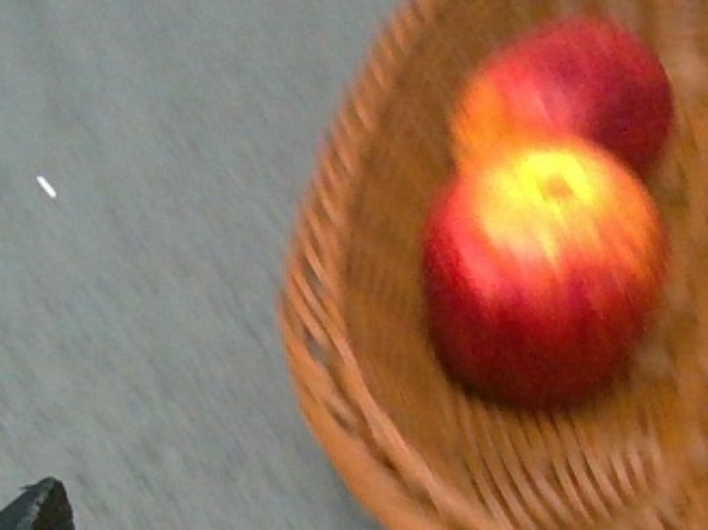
[request] width of the red-and-yellow apple at pixel x=545, y=244? Give it in centimetres. Answer in a sentence.
[reply] Side to side, the width of the red-and-yellow apple at pixel x=545, y=244 is about 6.3 cm.
